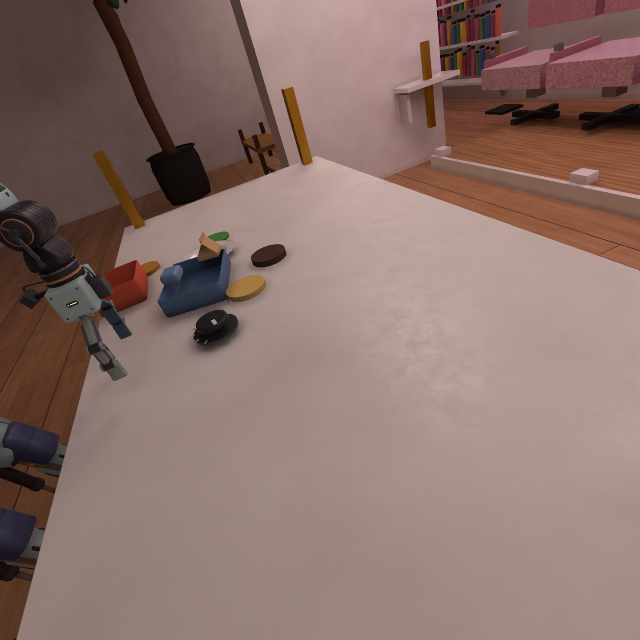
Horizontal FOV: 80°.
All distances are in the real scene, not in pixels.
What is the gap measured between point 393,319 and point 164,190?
5445 mm

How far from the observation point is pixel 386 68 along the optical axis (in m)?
3.490

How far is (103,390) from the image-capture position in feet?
2.527

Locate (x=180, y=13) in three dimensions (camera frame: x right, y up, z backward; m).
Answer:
(-2.085, 4.580, -5.707)

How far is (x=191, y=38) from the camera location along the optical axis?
19.320ft

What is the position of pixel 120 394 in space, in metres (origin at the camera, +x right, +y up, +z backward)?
(-0.389, -0.145, -0.744)

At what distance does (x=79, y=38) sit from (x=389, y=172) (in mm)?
5067

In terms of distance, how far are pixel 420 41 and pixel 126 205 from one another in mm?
3249

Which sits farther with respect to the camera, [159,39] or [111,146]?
[111,146]

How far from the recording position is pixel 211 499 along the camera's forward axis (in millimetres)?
503

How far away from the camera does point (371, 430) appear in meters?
0.524

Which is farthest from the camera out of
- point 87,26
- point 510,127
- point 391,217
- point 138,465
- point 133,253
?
point 87,26

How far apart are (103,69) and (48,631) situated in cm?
729.3

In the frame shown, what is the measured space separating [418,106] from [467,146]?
0.624 meters

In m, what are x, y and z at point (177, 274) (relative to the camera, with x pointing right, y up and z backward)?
(-0.363, 0.116, -0.972)

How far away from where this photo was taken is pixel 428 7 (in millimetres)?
3372

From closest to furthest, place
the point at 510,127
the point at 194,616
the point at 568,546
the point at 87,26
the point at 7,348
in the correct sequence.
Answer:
the point at 568,546
the point at 194,616
the point at 7,348
the point at 510,127
the point at 87,26

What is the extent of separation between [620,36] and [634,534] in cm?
532.6

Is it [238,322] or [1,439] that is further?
[1,439]

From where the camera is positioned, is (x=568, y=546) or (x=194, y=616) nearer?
(x=568, y=546)

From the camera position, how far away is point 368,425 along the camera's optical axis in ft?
1.746

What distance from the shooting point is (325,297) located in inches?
32.75

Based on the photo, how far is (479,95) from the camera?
227.50 inches
